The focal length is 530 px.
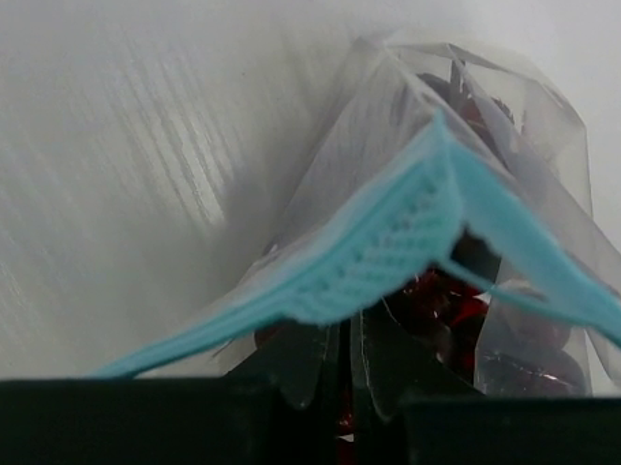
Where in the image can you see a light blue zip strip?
(377, 251)

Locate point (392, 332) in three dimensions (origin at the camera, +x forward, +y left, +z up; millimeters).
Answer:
(99, -15, -18)

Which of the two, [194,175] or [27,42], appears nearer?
[27,42]

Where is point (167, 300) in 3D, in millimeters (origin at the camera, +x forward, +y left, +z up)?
(161, 42, -20)

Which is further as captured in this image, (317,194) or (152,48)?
(317,194)

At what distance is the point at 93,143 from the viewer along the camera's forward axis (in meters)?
0.15

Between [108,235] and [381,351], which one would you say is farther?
[108,235]

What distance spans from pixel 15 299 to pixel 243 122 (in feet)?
0.26

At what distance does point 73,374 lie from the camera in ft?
0.50

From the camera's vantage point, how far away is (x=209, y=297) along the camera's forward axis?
0.17 m

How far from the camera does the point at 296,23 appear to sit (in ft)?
0.56

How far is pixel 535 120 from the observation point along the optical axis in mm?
233

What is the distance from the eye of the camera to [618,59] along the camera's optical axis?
25.9 centimetres

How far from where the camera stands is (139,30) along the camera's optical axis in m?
0.15

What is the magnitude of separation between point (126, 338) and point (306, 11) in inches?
4.54

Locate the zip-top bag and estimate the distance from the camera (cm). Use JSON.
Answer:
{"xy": [370, 116], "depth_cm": 17.9}

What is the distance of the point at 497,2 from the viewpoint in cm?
21.2

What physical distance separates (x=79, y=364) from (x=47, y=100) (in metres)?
0.07

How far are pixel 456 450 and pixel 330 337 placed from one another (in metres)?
0.07
